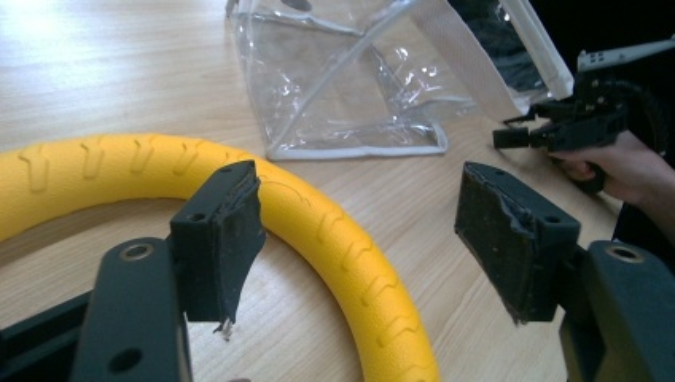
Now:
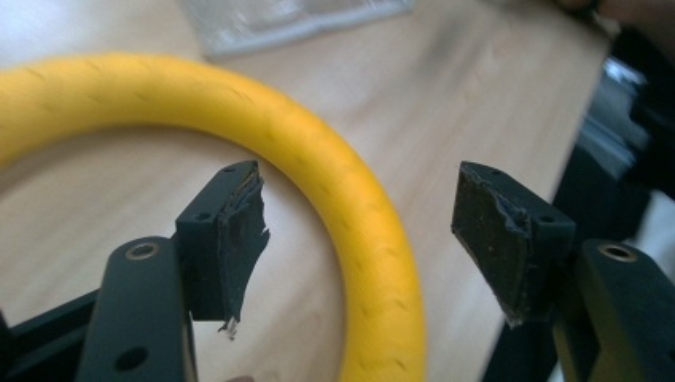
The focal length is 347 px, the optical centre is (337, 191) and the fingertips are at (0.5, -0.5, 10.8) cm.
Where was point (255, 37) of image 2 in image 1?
[312, 150]
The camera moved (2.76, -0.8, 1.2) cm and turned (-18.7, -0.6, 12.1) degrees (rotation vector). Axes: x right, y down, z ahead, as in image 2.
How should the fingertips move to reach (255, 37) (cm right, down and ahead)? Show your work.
In image 1: (312, 150)
Lens distortion: small
Without the rotation = (312, 150) rotated by (18.7, 0.6, -12.1) degrees = (292, 34)
Parallax in x = 292 − 255 = 37 px
Pixels from centre = 292 − 337 = -45 px
Depth = (focal length × move right − pixels from centre × move ahead) / parallax = (347 × 2.76 − (-45) × 1.2) / 37 = (957.72 − (-54)) / 37 = 1011.72 / 37 = 27.3 cm
Right of the camera = (x − centre x) × depth / focal length = (255 − 337) × 27.3 / 347 = -6.5 cm
Down from the camera = (y − centre y) × depth / focal length = (37 − 191) × 27.3 / 347 = -12.1 cm
Offset = (right, down, depth) − fingertips = (-6.5, -12.1, 27.3) − (0.5, -0.5, 10.8) = (-7.0, -11.6, 16.5) cm
Would the fingertips close on that exact spot? no
